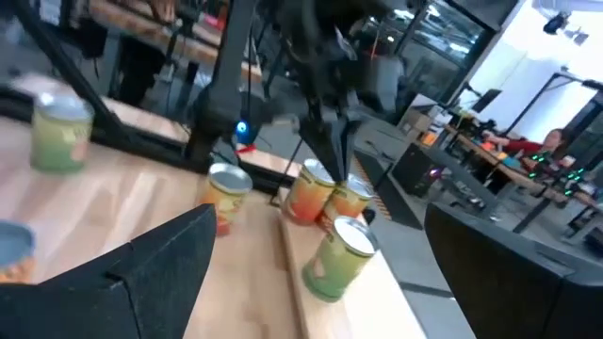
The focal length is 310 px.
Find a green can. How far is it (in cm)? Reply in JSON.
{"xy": [61, 123], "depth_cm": 40.8}
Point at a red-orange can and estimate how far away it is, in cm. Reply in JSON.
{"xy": [313, 187], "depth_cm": 50.1}
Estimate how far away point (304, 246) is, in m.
0.499
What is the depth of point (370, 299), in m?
0.460
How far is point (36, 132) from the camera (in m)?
0.415
